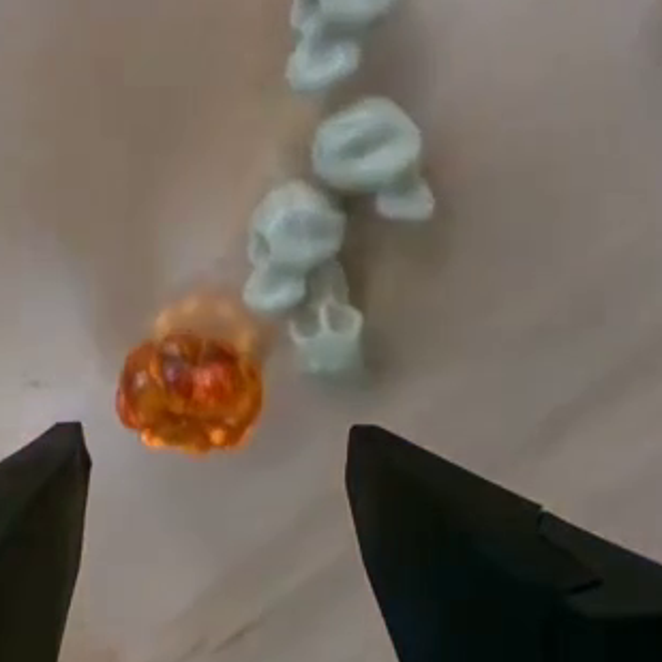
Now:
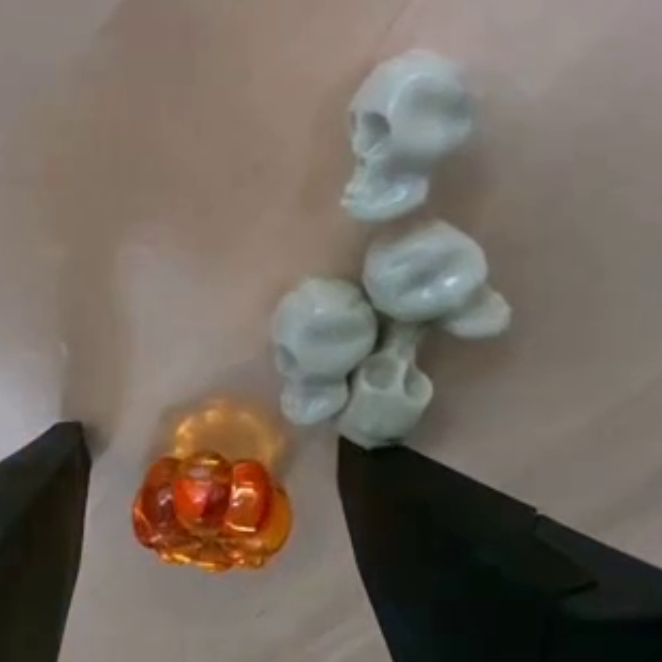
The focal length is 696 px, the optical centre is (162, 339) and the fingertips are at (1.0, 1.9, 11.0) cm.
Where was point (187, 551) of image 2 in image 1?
[168, 433]
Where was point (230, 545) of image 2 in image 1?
[207, 426]
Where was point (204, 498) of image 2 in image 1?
[181, 380]
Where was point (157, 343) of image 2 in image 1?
[143, 235]
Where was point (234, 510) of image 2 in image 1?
[210, 393]
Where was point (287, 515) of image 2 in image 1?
[257, 394]
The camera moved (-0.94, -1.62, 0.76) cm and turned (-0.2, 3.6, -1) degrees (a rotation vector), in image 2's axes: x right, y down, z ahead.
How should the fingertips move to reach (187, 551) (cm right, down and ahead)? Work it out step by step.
Match in image 1: (168, 433)
Lens distortion: small
Without the rotation = (168, 433) rotated by (0.2, -3.6, 1) degrees = (123, 430)
Parallax in y = 430 - 551 = -121 px
Pixels from centre = 430 - 339 = 91 px
Depth = (focal length * move down - pixels from centre * move ahead) / parallax = (696 * (-1.62) - 91 * 0.76) / (-121) = (-1127.52 - 69.16) / (-121) = -1196.68 / (-121) = 9.9 cm
Right of the camera = (x - centre x) * depth / focal length = (187 - 162) * 9.9 / 696 = 0.4 cm
Down from the camera = (y - centre y) * depth / focal length = (551 - 339) * 9.9 / 696 = 3.0 cm
Offset = (right, down, depth) - fingertips = (0.4, 3.0, 9.9) - (1.0, 1.9, 11.0) = (-0.6, 1.1, -1.1) cm
Would the fingertips close on that exact spot? yes
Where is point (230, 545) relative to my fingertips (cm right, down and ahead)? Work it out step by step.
Match in image 1: (207, 426)
Lens distortion: small
Without the rotation = (207, 426) rotated by (0.2, -3.6, 1) degrees = (162, 424)
Parallax in y = 424 - 545 = -121 px
Pixels from centre = 424 - 339 = 85 px
Depth = (focal length * move down - pixels from centre * move ahead) / parallax = (696 * (-1.62) - 85 * 0.76) / (-121) = (-1127.52 - 64.6) / (-121) = -1192.12 / (-121) = 9.9 cm
Right of the camera = (x - centre x) * depth / focal length = (230 - 162) * 9.9 / 696 = 1.0 cm
Down from the camera = (y - centre y) * depth / focal length = (545 - 339) * 9.9 / 696 = 2.9 cm
Offset = (right, down, depth) - fingertips = (1.0, 2.9, 9.9) - (1.0, 1.9, 11.0) = (0.0, 1.0, -1.1) cm
Would the fingertips close on that exact spot? yes
